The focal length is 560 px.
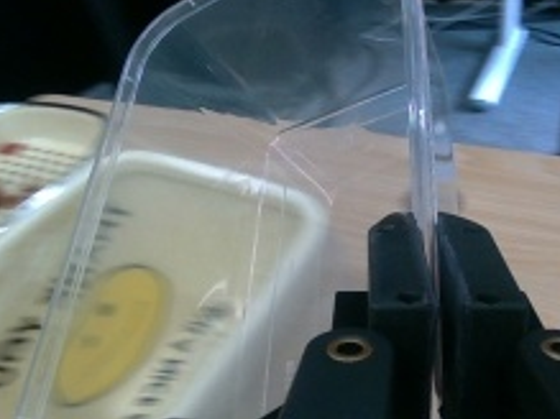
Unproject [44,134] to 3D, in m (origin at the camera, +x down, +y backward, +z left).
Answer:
(-0.057, -0.459, 0.176)

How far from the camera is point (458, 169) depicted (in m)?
0.489

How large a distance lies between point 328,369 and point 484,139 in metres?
1.567

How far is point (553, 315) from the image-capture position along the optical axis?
0.352 metres

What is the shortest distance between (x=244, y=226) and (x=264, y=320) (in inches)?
1.87

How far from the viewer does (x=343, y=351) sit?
0.242 feet

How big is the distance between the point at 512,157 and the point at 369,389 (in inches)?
18.63

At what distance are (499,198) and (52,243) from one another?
0.334 meters

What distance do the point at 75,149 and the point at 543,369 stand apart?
425mm

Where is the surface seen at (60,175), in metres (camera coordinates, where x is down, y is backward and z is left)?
(-0.024, -0.423, 0.153)

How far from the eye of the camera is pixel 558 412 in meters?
0.055

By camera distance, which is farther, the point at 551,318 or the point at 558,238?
the point at 558,238

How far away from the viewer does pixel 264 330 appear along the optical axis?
221 millimetres

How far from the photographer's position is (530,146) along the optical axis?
144.0 cm

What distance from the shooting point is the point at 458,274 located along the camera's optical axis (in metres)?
0.081

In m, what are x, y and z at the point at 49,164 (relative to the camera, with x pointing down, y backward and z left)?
(-0.032, -0.435, 0.164)

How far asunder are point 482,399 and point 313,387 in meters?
0.028

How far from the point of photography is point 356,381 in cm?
6.5

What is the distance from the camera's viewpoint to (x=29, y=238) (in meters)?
0.328
